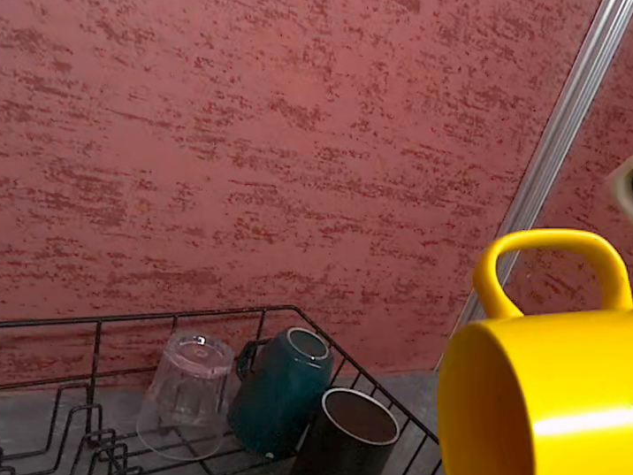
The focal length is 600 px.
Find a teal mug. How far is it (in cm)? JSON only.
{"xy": [286, 363], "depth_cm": 58.2}
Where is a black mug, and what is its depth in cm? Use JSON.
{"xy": [339, 459], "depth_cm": 53.8}
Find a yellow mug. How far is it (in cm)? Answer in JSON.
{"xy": [563, 470], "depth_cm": 18.1}
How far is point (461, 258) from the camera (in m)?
0.947
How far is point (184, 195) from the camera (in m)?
0.622
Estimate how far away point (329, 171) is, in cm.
71.2
